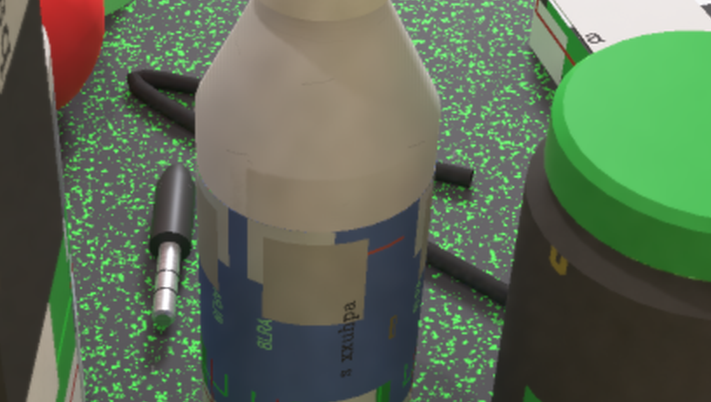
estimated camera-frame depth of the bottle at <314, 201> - 12.9 inches
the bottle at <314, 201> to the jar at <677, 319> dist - 3.1 inches
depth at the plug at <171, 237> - 17.5 inches
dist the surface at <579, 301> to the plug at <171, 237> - 6.7 inches
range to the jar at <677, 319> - 11.5 inches
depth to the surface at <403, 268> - 13.9 inches
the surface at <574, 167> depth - 11.7 inches
